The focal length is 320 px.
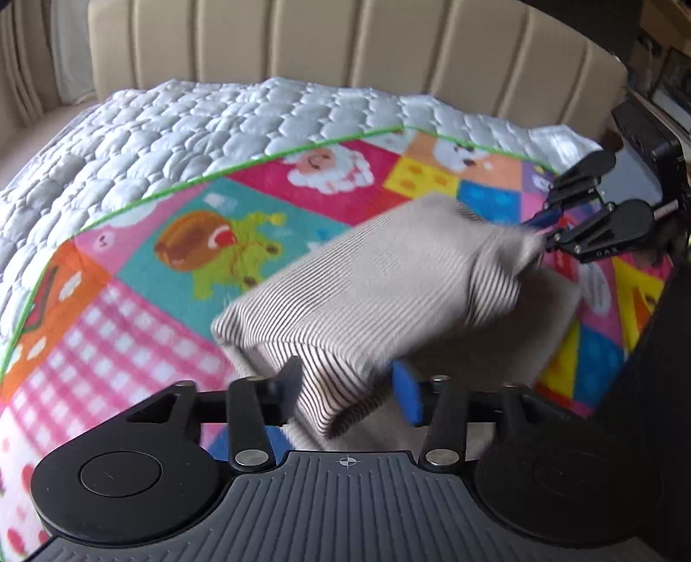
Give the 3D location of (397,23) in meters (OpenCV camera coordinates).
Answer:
(0.111, -0.573, 0.528)

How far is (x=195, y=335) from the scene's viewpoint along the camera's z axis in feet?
0.87

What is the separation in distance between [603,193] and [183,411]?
0.36 meters

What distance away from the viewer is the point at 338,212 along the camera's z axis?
0.38 meters

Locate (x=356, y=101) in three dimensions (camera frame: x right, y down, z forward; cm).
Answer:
(2.2, -39.2, 60.9)

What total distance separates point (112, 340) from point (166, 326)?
2.29 inches

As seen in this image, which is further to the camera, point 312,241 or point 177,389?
point 312,241

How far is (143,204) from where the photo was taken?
34.7cm

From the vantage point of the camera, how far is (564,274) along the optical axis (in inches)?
13.65

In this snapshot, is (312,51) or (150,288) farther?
(312,51)

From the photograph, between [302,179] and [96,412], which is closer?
[96,412]

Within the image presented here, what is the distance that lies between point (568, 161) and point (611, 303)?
48.4 cm

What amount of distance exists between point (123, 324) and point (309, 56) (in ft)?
2.19

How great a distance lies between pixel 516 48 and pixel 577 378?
0.72 m

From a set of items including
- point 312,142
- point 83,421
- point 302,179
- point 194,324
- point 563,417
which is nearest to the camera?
point 563,417

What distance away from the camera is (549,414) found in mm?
75

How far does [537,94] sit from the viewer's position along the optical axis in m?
0.61

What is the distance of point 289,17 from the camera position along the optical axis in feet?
1.71

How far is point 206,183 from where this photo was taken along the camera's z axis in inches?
15.22

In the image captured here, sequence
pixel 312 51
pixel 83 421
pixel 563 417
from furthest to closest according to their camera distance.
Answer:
pixel 312 51 → pixel 83 421 → pixel 563 417

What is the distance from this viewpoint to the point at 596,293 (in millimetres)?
346

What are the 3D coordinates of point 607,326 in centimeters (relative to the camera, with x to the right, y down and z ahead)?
(34.4, 5.3, 32.3)

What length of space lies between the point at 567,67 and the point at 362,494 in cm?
93.7
